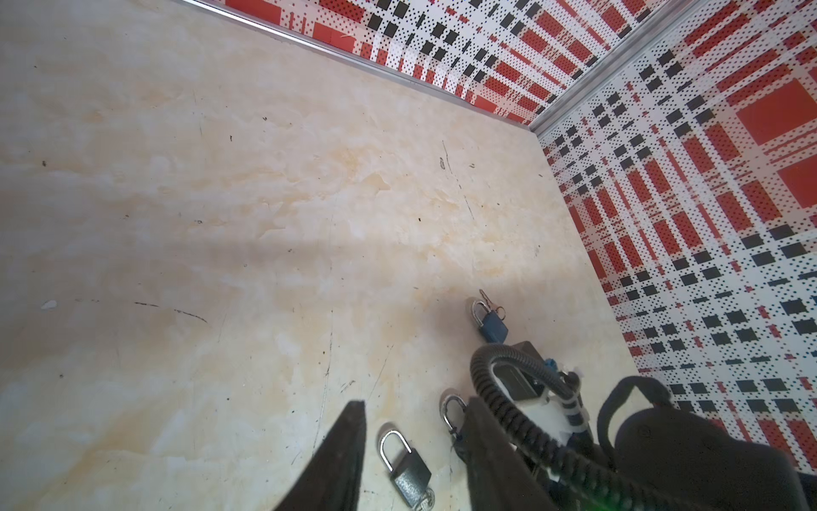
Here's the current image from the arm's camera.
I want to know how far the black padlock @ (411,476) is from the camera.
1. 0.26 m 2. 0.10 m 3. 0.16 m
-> 1.
